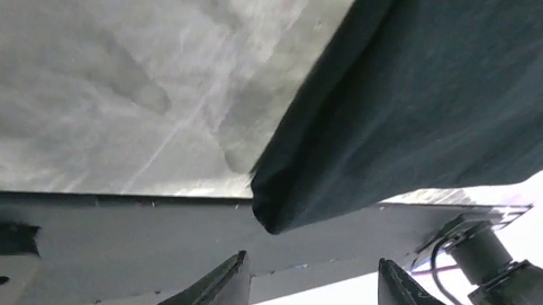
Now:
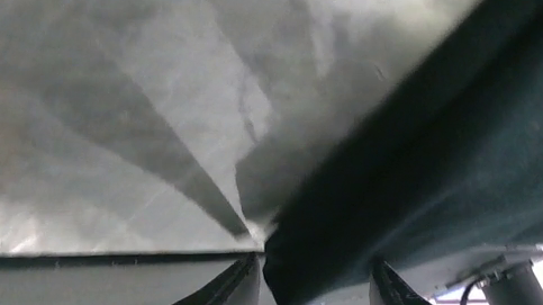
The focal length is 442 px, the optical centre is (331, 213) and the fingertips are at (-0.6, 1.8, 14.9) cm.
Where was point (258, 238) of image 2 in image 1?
[244, 183]
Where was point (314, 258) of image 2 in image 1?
[291, 190]
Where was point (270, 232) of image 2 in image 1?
[253, 175]
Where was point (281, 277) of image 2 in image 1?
[269, 210]
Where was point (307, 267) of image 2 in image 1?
[286, 198]
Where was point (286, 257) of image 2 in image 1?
[270, 193]
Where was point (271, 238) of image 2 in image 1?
[255, 181]
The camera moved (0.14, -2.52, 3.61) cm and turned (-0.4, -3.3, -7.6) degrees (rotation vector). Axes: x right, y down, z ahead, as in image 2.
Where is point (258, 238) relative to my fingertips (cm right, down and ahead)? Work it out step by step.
Match in image 1: (244, 183)
Lens distortion: small
Corrected for the turn = (244, 183) rotated by (0.4, 3.3, 7.6) degrees = (275, 171)
Disparity in y = 171 - 238 = -67 px
Pixels from centre = 171 - 213 = -42 px
Depth = (focal length * move down - pixels from centre * move ahead) / disparity = (442 * (-2.52) - (-42) * 3.61) / (-67) = (-1113.84 - (-151.62)) / (-67) = -962.22 / (-67) = 14.4 cm
Right of the camera = (x - centre x) * depth / focal length = (258 - 331) * 14.4 / 442 = -2.4 cm
Down from the camera = (y - centre y) * depth / focal length = (238 - 213) * 14.4 / 442 = 0.8 cm
From the fingertips = (right, down, depth) - fingertips = (-2.4, 0.8, 14.4) - (-0.6, 1.8, 14.9) = (-1.8, -1.0, -0.5) cm
Between the fingers? maybe
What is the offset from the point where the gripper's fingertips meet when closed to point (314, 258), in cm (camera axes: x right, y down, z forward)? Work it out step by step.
Match in image 1: (291, 190)
Lens distortion: small
Corrected for the turn = (291, 190) rotated by (0.4, 3.3, 7.6) degrees = (320, 184)
Disparity in y = 184 - 258 = -74 px
Pixels from centre = 184 - 213 = -29 px
Depth = (focal length * move down - pixels from centre * move ahead) / disparity = (442 * (-2.52) - (-29) * 3.61) / (-74) = (-1113.84 - (-104.69)) / (-74) = -1009.15 / (-74) = 13.6 cm
Right of the camera = (x - centre x) * depth / focal length = (314 - 331) * 13.6 / 442 = -0.5 cm
Down from the camera = (y - centre y) * depth / focal length = (258 - 213) * 13.6 / 442 = 1.4 cm
From the fingertips = (right, down, depth) - fingertips = (-0.5, 1.4, 13.6) - (-0.6, 1.8, 14.9) = (0.1, -0.4, -1.3) cm
Between the fingers? maybe
